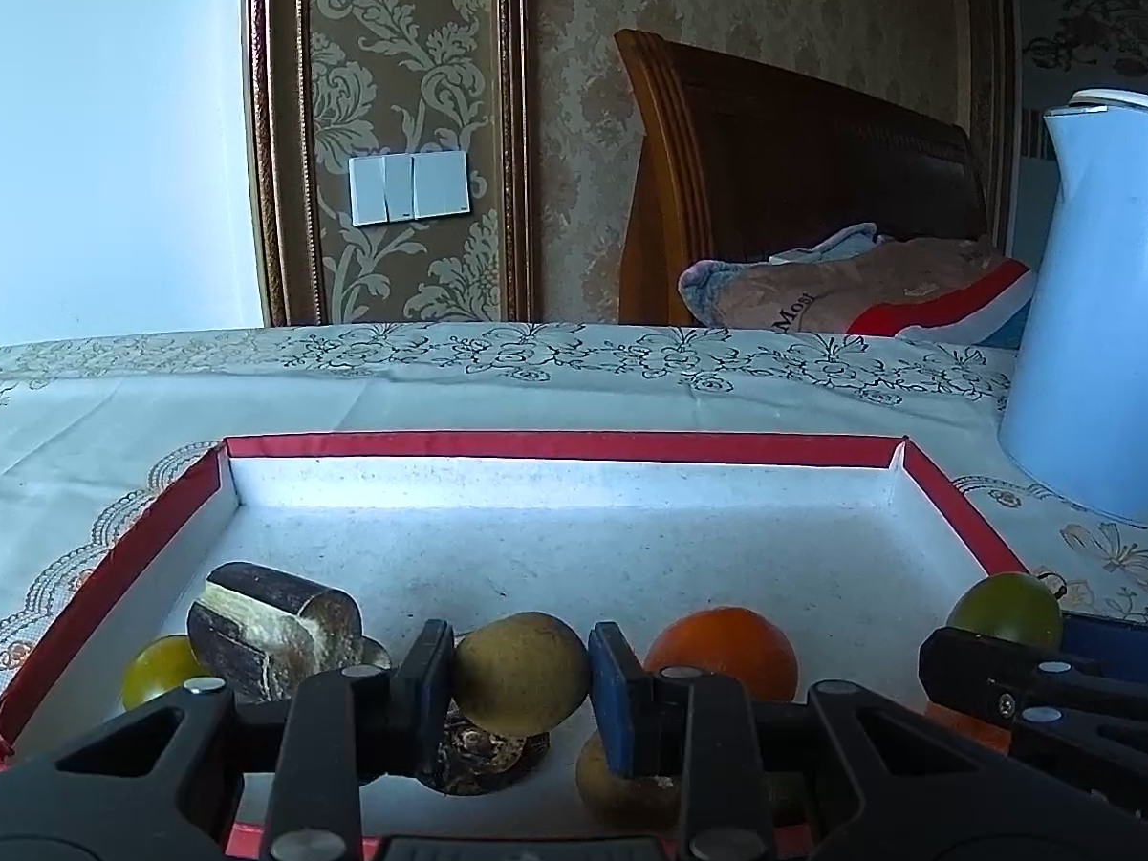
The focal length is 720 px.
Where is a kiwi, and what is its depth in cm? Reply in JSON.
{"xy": [519, 673], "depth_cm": 13.6}
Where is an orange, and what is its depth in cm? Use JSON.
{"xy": [737, 642], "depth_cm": 17.4}
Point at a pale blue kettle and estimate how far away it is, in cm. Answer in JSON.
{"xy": [1098, 345], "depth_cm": 28.7}
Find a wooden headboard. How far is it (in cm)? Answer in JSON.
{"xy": [758, 160], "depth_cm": 121.8}
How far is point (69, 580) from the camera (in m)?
0.27
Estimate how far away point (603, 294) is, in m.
1.24
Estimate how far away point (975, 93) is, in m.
2.03
